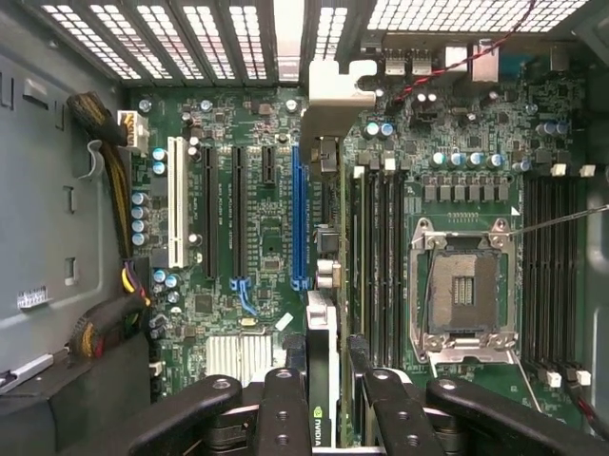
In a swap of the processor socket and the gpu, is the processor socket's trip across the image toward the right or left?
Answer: left
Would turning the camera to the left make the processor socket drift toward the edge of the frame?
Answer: yes
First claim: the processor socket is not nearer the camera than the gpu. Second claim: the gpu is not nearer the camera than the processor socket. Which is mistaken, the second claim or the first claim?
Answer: the second claim
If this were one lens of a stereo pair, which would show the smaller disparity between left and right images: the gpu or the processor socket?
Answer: the processor socket
